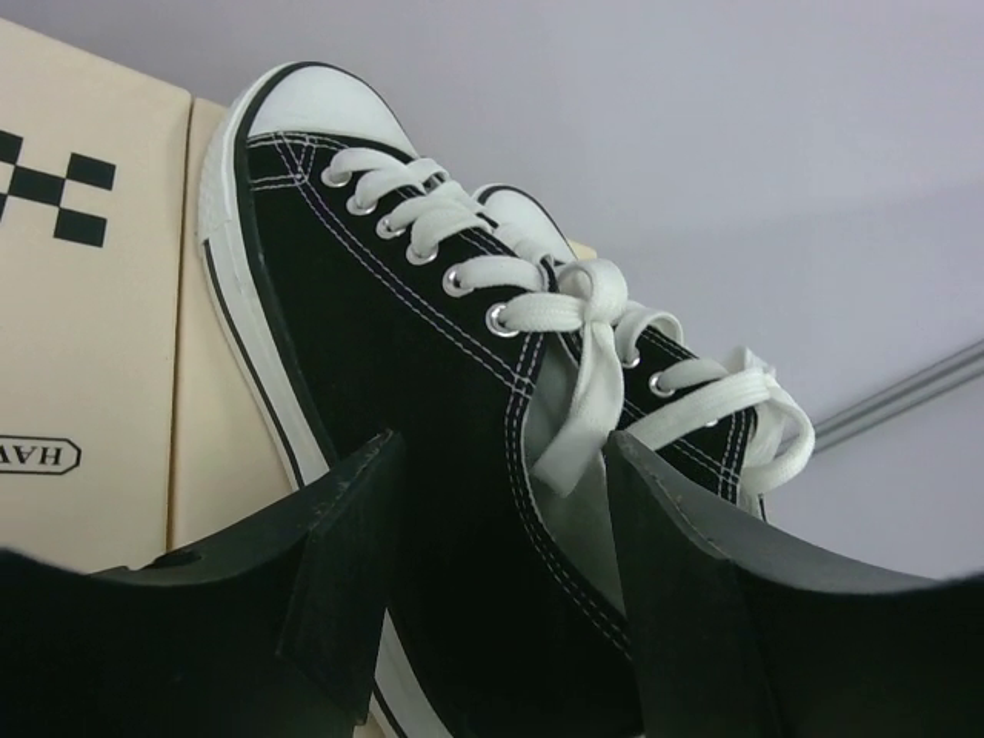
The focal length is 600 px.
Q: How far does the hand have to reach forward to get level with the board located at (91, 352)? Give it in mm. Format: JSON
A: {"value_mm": 26}
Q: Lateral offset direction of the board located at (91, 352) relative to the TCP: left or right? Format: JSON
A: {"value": "left"}
